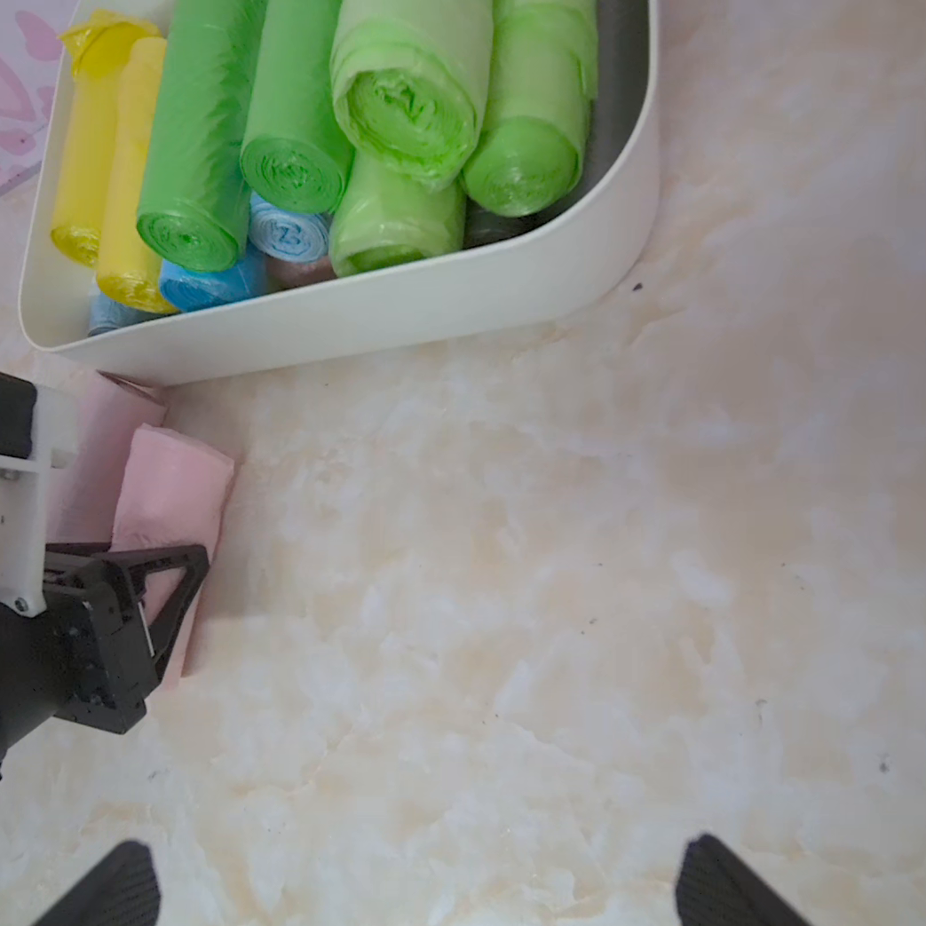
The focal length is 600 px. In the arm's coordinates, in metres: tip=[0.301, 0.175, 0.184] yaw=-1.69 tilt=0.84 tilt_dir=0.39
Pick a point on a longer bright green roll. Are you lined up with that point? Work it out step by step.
Longer bright green roll: pixel (410, 53)
Spot straight below the gripper: (611, 769)
Offset right in the picture ≈ -0.021 m
Offset up in the picture ≈ 0.207 m
Picture right, in the arm's axes = (cos(yaw), sin(yaw)) = (cos(-1.69), sin(-1.69)) = (-0.119, -0.993)
Picture up, in the arm's axes = (-sin(yaw), cos(yaw)) = (0.993, -0.119)
Move = offset right × picture right + offset up × picture up = -0.021 × (-0.119, -0.993) + 0.207 × (0.993, -0.119) = (0.208, -0.004) m
Goal = tip + move = (0.301, 0.175) + (0.208, -0.004) = (0.509, 0.171) m
Length of the move = √(0.208² + (-0.004)²) = 0.208 m
Lined up (within 0.02 m)? 0.208 ≥ 0.02, so no
